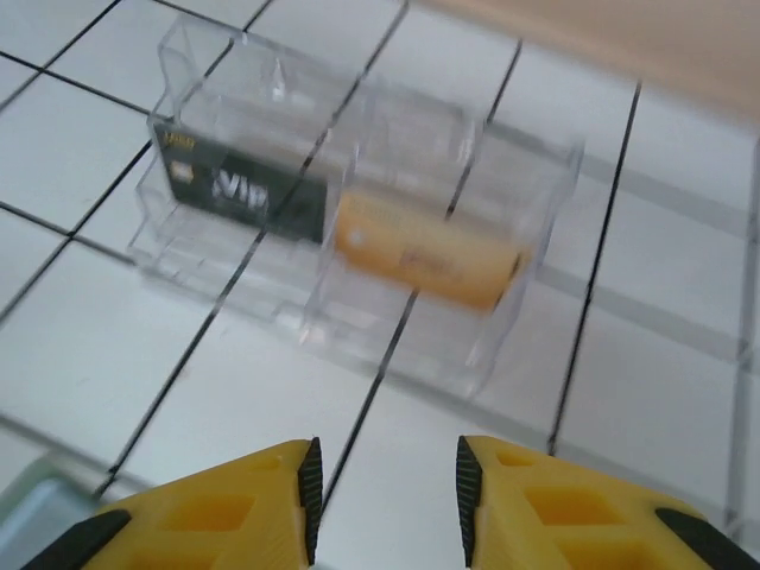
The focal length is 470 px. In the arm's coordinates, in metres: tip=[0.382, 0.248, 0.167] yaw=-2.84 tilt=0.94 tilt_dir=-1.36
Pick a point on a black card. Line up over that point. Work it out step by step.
Black card: at (238, 190)
Where the gripper would land: (352, 503)
Gap right in the picture ≈ -0.062 m
Gap up in the picture ≈ 0.142 m
Picture right, in the arm's axes = (cos(yaw), sin(yaw)) = (cos(-2.84), sin(-2.84)) = (-0.955, -0.297)
Picture up, in the arm's axes = (-sin(yaw), cos(yaw)) = (0.297, -0.955)
Move = gap right · picture right + gap up · picture up = -0.062 · (-0.955, -0.297) + 0.142 · (0.297, -0.955) = (0.101, -0.117) m
Target = tip + move = (0.382, 0.248) + (0.101, -0.117) = (0.483, 0.131) m
Distance to move = √(0.101² + (-0.117)²) = 0.155 m
Lined up to begin with (within 0.02 m)? 0.155 ≥ 0.02, so no
